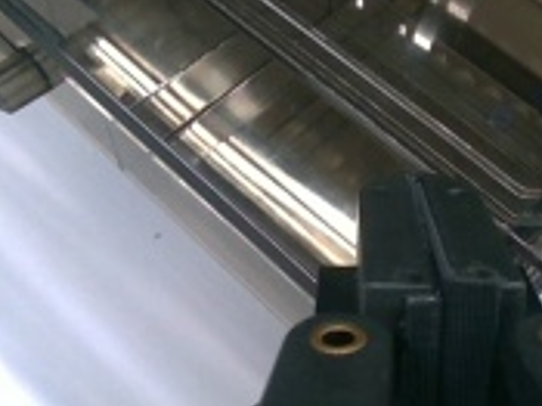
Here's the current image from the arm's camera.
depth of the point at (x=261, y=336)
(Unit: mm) Estimated at 207 millimetres.
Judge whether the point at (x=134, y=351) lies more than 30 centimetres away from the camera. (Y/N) N
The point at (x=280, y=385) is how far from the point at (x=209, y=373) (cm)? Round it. I'd say 14 centimetres.
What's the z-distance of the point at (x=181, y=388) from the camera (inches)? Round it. About 8 inches from the camera.
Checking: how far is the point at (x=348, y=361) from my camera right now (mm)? Looks like 67 millimetres.
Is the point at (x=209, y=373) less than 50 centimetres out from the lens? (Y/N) Y
